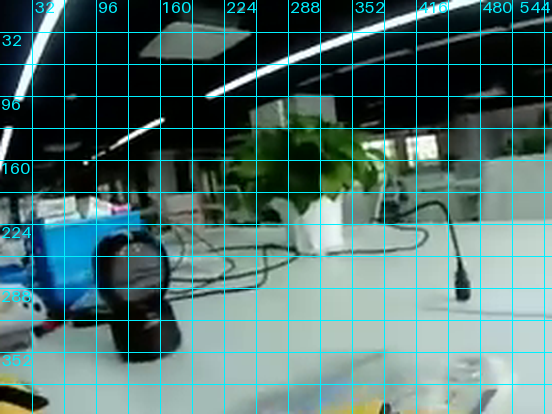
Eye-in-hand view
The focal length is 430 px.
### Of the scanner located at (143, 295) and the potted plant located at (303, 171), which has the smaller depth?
The scanner.

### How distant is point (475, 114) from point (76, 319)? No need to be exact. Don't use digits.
Five thousand one hundred forty-five millimetres.

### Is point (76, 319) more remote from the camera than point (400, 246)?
No.

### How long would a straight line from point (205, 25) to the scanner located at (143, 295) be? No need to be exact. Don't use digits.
Three thousand nine hundred sixty millimetres.

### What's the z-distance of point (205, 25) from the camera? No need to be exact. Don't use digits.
Three thousand nine hundred seven millimetres.

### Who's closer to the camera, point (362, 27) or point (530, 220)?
Point (530, 220).

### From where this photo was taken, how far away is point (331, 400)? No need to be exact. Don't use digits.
Two hundred seventy-eight millimetres.

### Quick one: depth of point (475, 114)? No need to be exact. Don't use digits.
Four thousand seven hundred fifty-five millimetres.

